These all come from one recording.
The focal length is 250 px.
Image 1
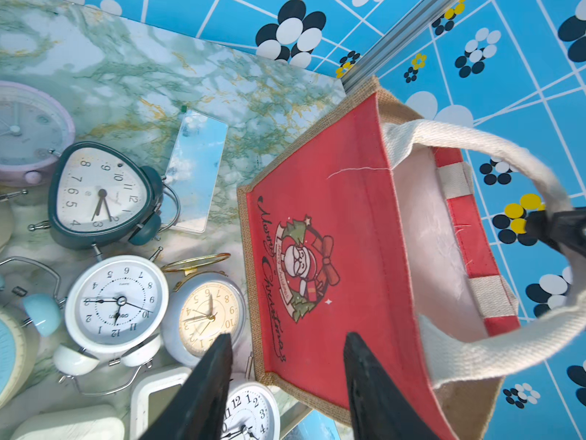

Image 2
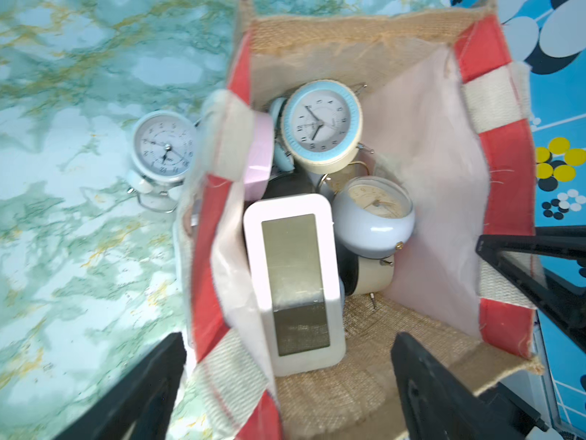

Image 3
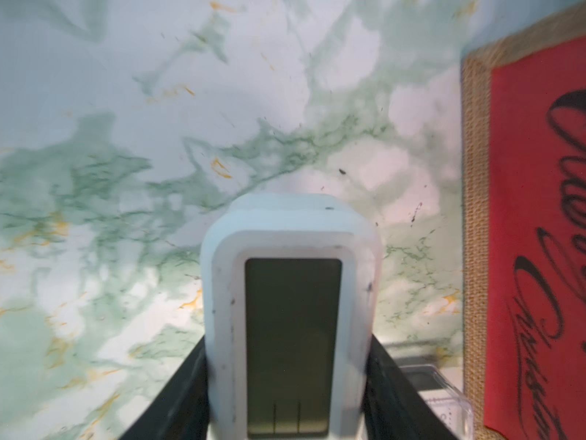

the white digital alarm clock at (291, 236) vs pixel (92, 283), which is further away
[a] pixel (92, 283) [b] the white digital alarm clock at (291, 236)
a
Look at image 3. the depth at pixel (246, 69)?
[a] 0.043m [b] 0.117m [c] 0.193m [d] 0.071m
b
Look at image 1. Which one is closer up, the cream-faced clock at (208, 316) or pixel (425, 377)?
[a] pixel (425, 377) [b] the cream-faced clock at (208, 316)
a
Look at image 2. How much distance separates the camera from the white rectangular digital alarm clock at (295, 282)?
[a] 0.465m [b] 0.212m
b
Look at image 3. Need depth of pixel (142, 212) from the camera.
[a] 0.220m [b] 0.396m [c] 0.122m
c
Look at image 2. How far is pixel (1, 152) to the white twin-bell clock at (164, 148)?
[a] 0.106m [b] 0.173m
b
